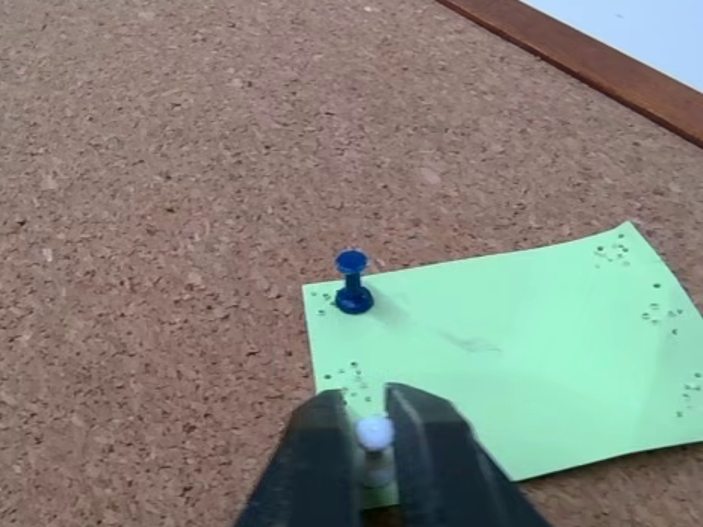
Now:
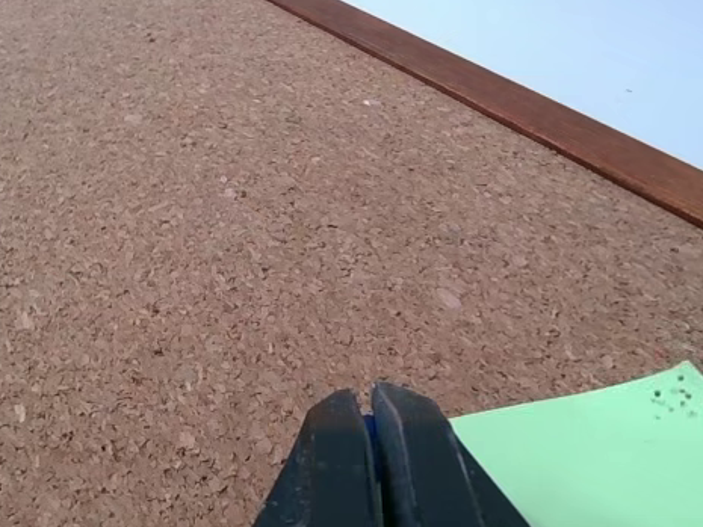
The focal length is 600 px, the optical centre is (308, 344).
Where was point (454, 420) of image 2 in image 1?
[427, 270]
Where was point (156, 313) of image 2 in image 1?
[168, 179]
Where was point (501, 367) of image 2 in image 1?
[471, 231]
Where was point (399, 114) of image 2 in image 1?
[398, 20]
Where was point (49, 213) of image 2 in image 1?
[68, 95]
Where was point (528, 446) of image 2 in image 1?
[489, 291]
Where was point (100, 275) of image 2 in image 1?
[117, 147]
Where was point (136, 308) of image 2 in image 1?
[150, 175]
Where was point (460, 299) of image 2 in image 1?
[440, 177]
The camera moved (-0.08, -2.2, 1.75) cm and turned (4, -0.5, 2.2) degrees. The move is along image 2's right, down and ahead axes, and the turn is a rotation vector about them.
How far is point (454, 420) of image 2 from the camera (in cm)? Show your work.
In image 1: (427, 270)
Lens distortion: small
With the camera's turn undone = (427, 270) rotated by (-4, 0.5, -2.2) degrees = (430, 308)
Parallax in y = 308 − 420 = -112 px
Pixels from centre = 308 − 344 = -36 px
Depth = (focal length × move down − pixels from centre × move ahead) ÷ parallax = (600 × (-2.2) − (-36) × 1.75) ÷ (-112) = (-1320 − (-63)) ÷ (-112) = -1257 ÷ (-112) = 11.2 cm
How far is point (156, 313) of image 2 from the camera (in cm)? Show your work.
In image 1: (168, 179)
Lens distortion: small
With the camera's turn undone = (168, 179) rotated by (-4, 0.5, -2.2) degrees = (170, 229)
Parallax in y = 229 − 313 = -84 px
Pixels from centre = 229 − 344 = -115 px
Depth = (focal length × move down − pixels from centre × move ahead) ÷ parallax = (600 × (-2.2) − (-115) × 1.75) ÷ (-84) = (-1320 − (-201.25)) ÷ (-84) = -1118.75 ÷ (-84) = 13.3 cm
